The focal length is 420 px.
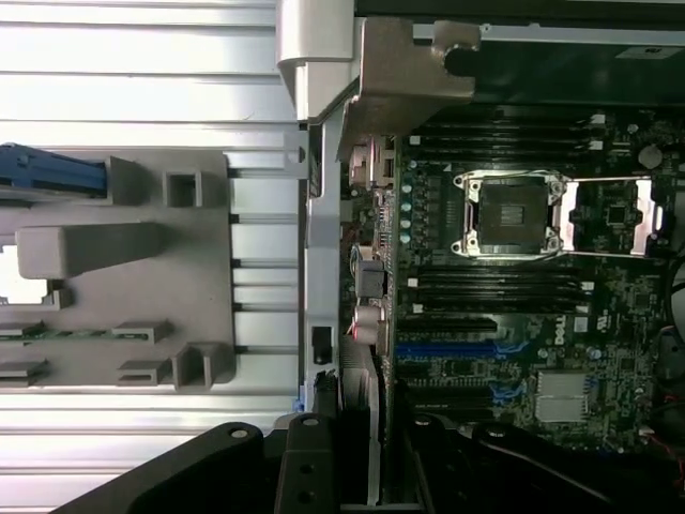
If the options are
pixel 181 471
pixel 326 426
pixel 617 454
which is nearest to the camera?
pixel 181 471

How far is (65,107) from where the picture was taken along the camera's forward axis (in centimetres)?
36.0

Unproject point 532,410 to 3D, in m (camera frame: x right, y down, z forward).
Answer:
(0.171, 0.133, 0.374)

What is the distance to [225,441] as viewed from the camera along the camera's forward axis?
3.74 inches

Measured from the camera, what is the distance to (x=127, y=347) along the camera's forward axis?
0.375 metres

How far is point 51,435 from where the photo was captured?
39.1 centimetres

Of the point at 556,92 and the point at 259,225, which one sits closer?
the point at 556,92

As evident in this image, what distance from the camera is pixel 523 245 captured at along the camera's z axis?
1.169 feet

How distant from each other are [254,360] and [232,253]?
10.0cm

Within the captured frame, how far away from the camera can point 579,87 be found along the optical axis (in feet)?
0.968

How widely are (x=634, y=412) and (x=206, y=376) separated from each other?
1.247 ft

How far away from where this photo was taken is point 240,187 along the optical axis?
0.370m

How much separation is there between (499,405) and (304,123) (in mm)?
297

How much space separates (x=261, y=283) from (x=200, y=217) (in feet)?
0.255

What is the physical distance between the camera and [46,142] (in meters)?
0.363

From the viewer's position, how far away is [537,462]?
0.292 feet

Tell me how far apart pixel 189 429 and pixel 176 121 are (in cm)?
28.0

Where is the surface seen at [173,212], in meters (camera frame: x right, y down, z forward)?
(-0.146, -0.043, 0.365)

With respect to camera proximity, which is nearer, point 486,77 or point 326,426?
point 326,426

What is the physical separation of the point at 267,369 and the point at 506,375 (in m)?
0.215

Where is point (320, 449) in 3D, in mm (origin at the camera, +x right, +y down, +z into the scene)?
(-5, 41, 92)

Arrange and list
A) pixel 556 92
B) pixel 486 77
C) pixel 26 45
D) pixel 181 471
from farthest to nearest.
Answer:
pixel 26 45, pixel 556 92, pixel 486 77, pixel 181 471

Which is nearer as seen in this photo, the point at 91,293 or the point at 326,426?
the point at 326,426
